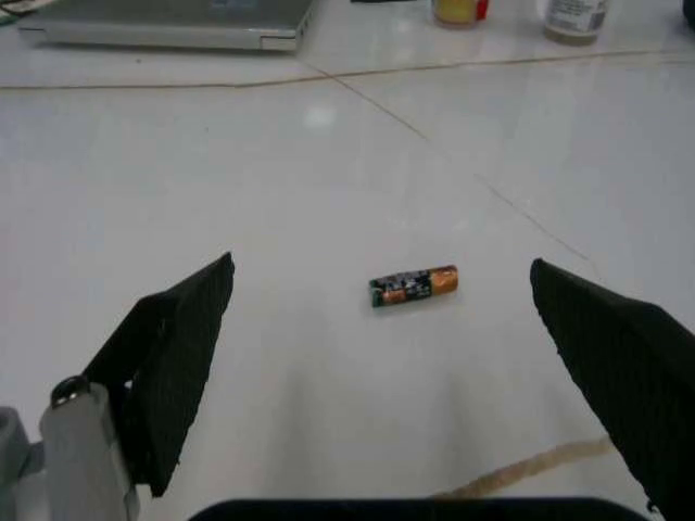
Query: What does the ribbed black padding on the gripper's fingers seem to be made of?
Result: Rubber or soft plastic
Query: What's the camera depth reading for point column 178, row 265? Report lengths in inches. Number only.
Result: 7.7
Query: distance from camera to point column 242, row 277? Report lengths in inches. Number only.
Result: 7.5
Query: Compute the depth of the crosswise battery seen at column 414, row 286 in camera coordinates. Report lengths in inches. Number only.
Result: 6.8
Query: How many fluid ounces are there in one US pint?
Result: 16 fluid ounces
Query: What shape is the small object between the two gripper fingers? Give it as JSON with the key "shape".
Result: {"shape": "cylinder"}
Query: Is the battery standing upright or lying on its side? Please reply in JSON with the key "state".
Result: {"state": "lying on its side"}
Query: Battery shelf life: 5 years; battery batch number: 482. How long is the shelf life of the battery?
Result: 5 years
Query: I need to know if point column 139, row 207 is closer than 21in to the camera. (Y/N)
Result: Y.
